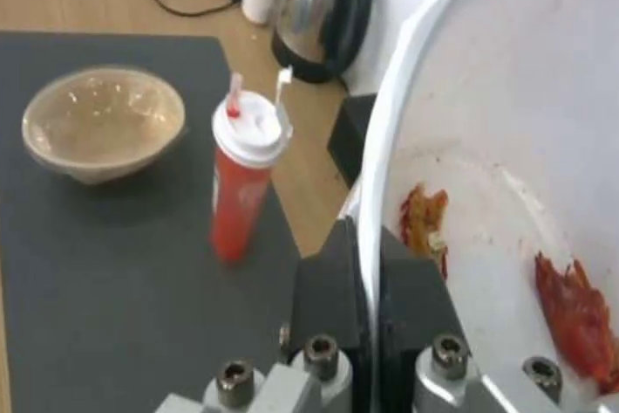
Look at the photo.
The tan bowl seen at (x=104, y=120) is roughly 15.5 cm across.
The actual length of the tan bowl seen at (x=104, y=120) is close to 21.8 cm.
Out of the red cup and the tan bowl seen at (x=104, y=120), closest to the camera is the red cup.
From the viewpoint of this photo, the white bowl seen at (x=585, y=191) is 21.6 cm away.
